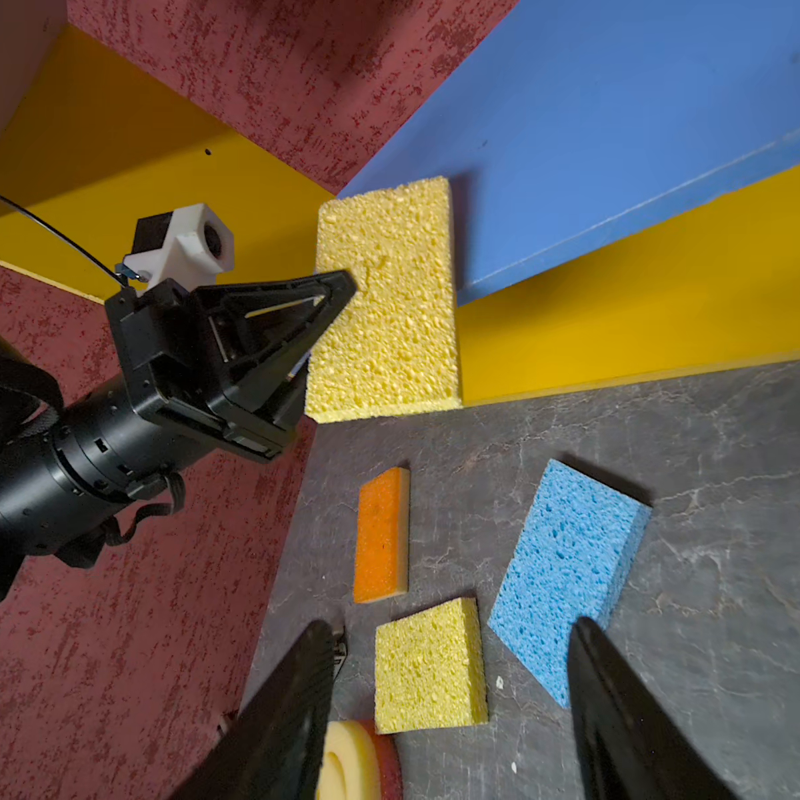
### Does the blue sponge seen at (582, 531) stretch wider than 12 cm?
no

### What's the depth to the blue sponge seen at (582, 531)?
About 28.6 cm from the camera.

### Can you tell me which is farther away, the yellow sponge seen at (387, 357) or the orange sponge seen at (387, 495)?
Looks like the orange sponge.

